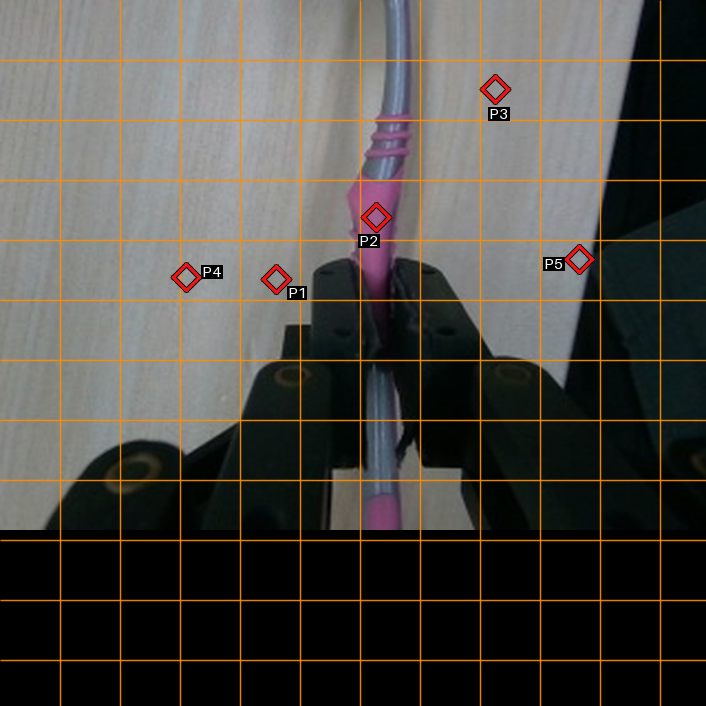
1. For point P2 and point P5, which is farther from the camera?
Point P5
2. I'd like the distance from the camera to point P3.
12.4 centimeters
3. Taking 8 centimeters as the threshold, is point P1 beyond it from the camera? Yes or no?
Yes
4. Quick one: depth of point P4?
12.5 centimeters
